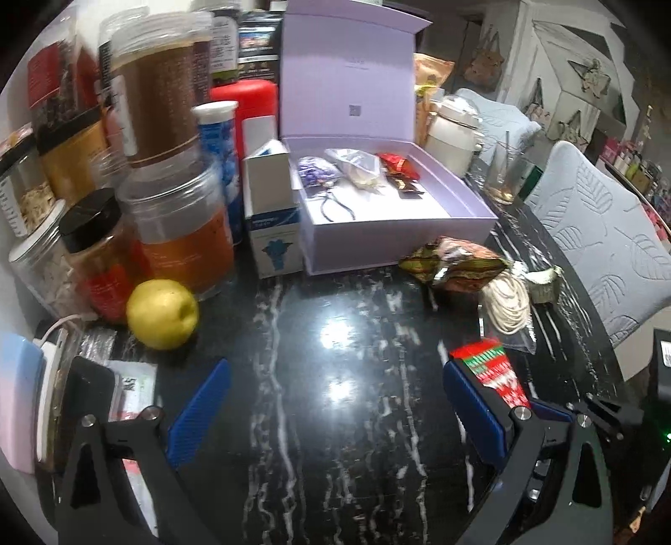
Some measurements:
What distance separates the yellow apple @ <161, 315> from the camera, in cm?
Roughly 14.6 centimetres.
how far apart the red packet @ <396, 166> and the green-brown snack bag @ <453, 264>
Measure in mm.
Approximately 220 millimetres.
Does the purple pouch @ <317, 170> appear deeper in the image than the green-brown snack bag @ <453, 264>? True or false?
true
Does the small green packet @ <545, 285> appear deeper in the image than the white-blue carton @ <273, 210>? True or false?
true
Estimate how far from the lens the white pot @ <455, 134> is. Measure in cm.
Roughly 34.9 centimetres.
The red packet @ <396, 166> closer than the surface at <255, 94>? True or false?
false
